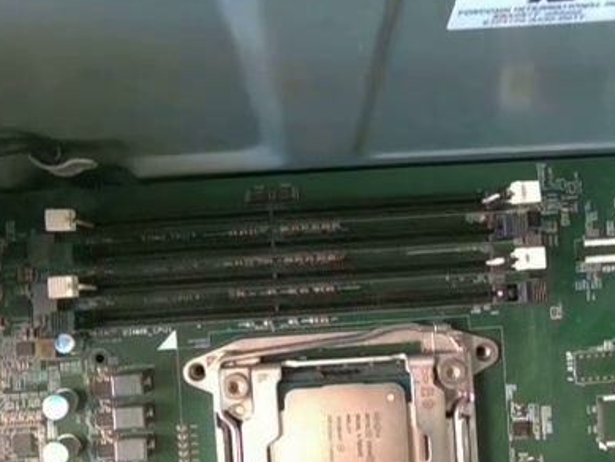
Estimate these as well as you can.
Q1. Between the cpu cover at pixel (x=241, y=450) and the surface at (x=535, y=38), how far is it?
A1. 144 mm

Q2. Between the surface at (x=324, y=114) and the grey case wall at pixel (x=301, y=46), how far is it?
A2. 41 mm

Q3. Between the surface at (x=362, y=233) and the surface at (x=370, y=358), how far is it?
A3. 40 mm

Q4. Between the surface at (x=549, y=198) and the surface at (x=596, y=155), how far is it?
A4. 22 mm

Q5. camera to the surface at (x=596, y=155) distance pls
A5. 209 mm

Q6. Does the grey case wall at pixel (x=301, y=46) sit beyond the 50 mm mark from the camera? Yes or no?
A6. yes

